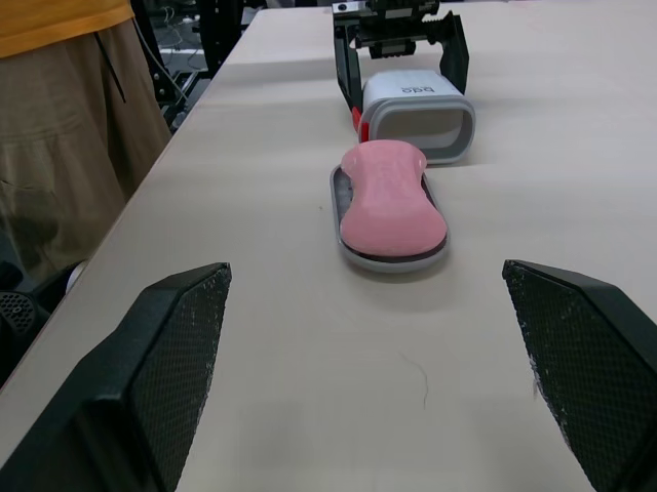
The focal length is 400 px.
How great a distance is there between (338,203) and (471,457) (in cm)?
14.6

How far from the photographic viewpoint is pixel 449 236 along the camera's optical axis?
0.650ft

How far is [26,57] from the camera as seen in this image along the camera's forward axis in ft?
1.765

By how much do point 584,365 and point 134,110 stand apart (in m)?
0.848

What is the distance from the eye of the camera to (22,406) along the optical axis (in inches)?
5.54

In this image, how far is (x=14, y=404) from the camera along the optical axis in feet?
0.463

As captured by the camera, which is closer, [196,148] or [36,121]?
[196,148]

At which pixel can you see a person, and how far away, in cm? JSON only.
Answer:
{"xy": [62, 123], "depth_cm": 59.9}

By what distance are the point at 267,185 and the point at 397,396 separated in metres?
0.161

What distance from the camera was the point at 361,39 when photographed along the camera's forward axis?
308mm

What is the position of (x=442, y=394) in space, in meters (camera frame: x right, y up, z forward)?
(0.038, -0.049, 0.133)

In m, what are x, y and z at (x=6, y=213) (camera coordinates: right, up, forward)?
(-0.528, 0.057, 0.646)

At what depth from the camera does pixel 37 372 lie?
15.2 cm

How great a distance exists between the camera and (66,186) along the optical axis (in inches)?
25.13

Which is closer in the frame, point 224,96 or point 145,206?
point 145,206

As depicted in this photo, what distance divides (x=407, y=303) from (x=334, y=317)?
3.1 centimetres

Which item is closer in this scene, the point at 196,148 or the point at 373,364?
the point at 373,364

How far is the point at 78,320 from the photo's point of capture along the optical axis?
172 mm
